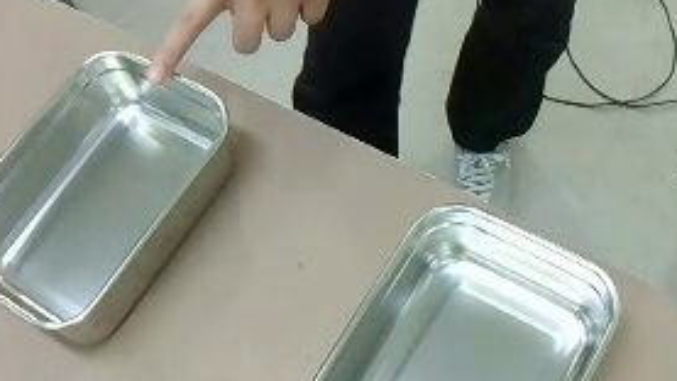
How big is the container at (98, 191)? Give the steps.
True span ≈ 19.0 cm
Edge pixels: (9, 306), (186, 81)
Span in pixels = sqrt((186 - 9)^2 + (306 - 81)^2) = 286 px
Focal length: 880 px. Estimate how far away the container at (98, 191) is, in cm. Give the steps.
Distance = focal length * true span / span in pixels = 880 * 19.0 / 286 = 58.5 cm
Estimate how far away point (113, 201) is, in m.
0.594
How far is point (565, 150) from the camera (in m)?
1.530
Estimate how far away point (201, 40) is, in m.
1.773
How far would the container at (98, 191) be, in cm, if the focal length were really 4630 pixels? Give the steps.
Distance = focal length * true span / span in pixels = 4630 * 19.0 / 286 = 307.6 cm
